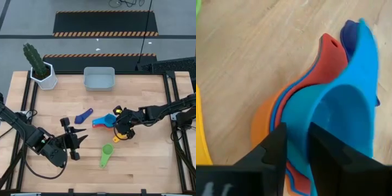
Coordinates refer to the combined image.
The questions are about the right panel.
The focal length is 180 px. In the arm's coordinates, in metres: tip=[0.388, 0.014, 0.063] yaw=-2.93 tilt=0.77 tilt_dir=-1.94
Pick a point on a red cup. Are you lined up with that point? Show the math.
Red cup: at (324, 57)
Going straight down, the gripper lands at: (295, 128)
Error right in the picture ≈ 0.038 m
Error up in the picture ≈ 0.064 m
Picture right, in the arm's axes = (cos(yaw), sin(yaw)) = (cos(-2.93), sin(-2.93)) = (-0.978, -0.210)
Picture up, in the arm's axes = (-sin(yaw), cos(yaw)) = (0.210, -0.978)
Move = error right * picture right + error up * picture up = 0.038 * (-0.978, -0.210) + 0.064 * (0.210, -0.978) = (-0.024, -0.071) m
Goal = tip + move = (0.388, 0.014) + (-0.024, -0.071) = (0.364, -0.057) m
Length of the move = sqrt((-0.024)^2 + (-0.071)^2) = 0.075 m
Lined up (within 0.02 m)? 0.075 >= 0.02, so no
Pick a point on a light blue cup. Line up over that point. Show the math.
Light blue cup: at (342, 111)
Going straight down, the gripper lands at: (295, 128)
Error right in the picture ≈ 0.054 m
Error up in the picture ≈ 0.017 m
Picture right, in the arm's axes = (cos(yaw), sin(yaw)) = (cos(-2.93), sin(-2.93)) = (-0.978, -0.210)
Picture up, in the arm's axes = (-sin(yaw), cos(yaw)) = (0.210, -0.978)
Move = error right * picture right + error up * picture up = 0.054 * (-0.978, -0.210) + 0.017 * (0.210, -0.978) = (-0.049, -0.028) m
Goal = tip + move = (0.388, 0.014) + (-0.049, -0.028) = (0.339, -0.014) m
Length of the move = sqrt((-0.049)^2 + (-0.028)^2) = 0.056 m
Lined up before the move (within 0.02 m)? 0.056 >= 0.02, so no
